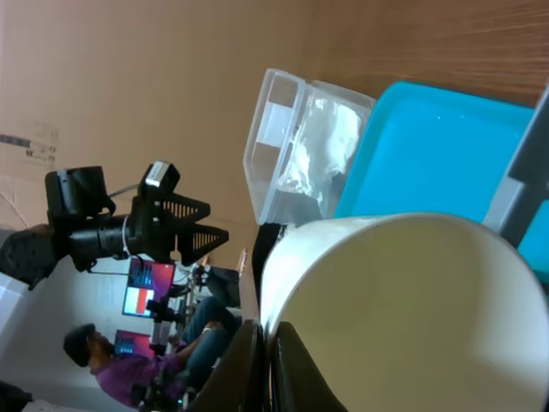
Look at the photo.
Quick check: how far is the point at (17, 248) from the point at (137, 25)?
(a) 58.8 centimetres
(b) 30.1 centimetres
(a) 58.8 centimetres

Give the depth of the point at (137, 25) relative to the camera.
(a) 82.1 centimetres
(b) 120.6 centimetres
(a) 82.1 centimetres

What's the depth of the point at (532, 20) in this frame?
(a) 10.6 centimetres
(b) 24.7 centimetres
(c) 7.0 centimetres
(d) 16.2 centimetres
(b) 24.7 centimetres

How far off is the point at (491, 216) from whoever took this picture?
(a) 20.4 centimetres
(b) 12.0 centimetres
(b) 12.0 centimetres

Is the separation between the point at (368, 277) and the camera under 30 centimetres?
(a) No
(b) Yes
(b) Yes

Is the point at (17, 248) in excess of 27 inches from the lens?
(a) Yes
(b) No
(b) No

